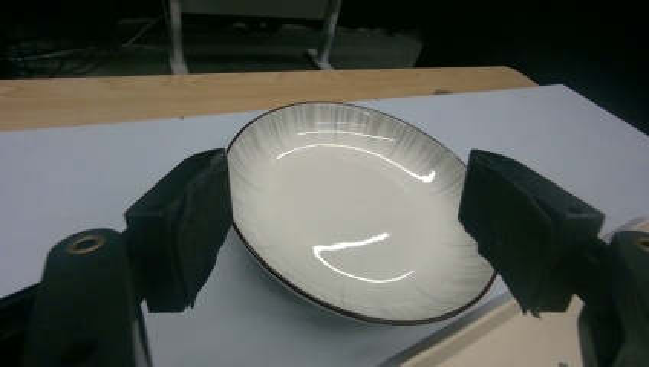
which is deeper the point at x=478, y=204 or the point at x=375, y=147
The point at x=375, y=147.
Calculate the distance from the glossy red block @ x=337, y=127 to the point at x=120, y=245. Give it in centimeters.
This image doesn't seem to have a glossy red block in it.
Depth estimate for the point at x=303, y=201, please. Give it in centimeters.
23.7 centimetres.
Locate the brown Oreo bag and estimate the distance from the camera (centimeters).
I can't see the brown Oreo bag here.
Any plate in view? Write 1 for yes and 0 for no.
1
